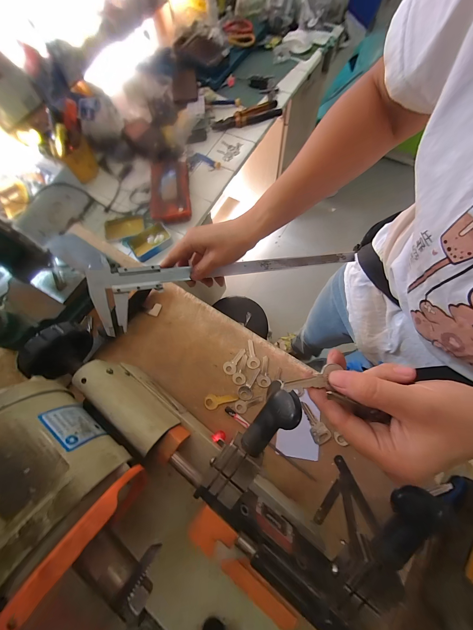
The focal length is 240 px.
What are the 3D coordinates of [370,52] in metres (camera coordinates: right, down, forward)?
(0.683, -1.339, 1.209)

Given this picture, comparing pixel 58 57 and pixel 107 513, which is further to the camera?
pixel 58 57

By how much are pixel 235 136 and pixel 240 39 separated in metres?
0.40

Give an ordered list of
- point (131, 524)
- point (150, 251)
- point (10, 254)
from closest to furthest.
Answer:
point (131, 524), point (10, 254), point (150, 251)

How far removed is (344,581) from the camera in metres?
0.17

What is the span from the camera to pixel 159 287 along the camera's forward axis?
1.003 feet

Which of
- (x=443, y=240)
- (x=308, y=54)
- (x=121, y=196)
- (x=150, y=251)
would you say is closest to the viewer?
(x=443, y=240)

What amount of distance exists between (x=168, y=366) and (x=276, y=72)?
3.183 ft

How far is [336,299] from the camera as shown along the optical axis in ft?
1.60

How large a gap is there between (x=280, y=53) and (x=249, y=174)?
495 millimetres

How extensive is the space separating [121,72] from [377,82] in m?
1.05

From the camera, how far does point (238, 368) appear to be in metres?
0.34

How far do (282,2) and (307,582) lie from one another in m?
1.35

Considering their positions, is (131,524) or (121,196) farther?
(121,196)

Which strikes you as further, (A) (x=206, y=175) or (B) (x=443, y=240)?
(A) (x=206, y=175)

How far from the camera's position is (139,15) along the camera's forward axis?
0.79 meters

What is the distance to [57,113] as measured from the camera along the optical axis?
551mm

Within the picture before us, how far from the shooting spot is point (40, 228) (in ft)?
1.79

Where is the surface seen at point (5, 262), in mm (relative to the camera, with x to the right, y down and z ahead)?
(-257, -59, 265)

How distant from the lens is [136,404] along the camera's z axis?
0.23 m

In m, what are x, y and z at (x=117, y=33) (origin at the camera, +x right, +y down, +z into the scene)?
(-0.334, -0.792, 0.666)

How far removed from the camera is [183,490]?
25.3cm

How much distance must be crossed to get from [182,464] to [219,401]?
102 millimetres
